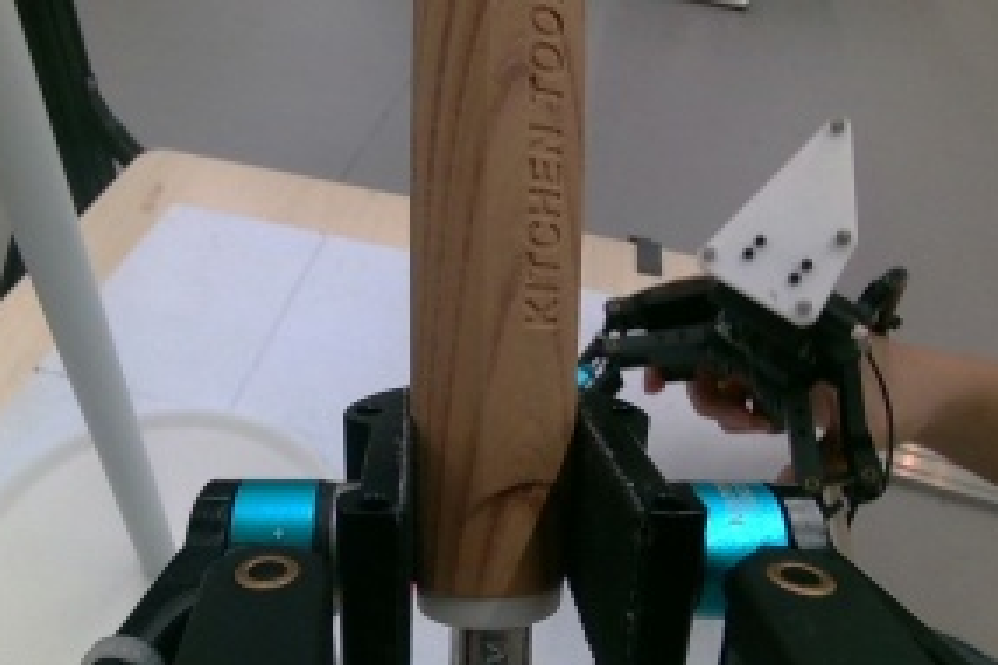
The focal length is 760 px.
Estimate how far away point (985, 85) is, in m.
2.33
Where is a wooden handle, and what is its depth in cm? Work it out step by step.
Pixel: (495, 85)
Edge pixels: (415, 298), (576, 299)
Size in the image = √((576 - 415)² + (299 - 298)²) = 161 px
Real size ≈ 2.0 cm
Depth = focal length · real size / size in the image = 760 · 2.0 / 161 = 9.4 cm
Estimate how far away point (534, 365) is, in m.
0.09
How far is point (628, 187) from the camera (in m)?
1.80
